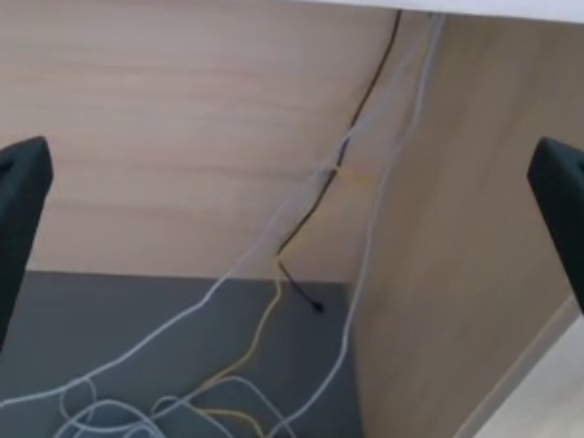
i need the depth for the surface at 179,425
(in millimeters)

1064 millimeters.

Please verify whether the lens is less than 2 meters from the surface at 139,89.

Yep.

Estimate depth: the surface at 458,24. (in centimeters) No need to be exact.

77 centimeters.

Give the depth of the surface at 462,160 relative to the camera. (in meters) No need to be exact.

0.76 meters.

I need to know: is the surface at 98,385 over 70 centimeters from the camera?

Yep.

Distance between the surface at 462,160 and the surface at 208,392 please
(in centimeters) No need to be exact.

61 centimeters.

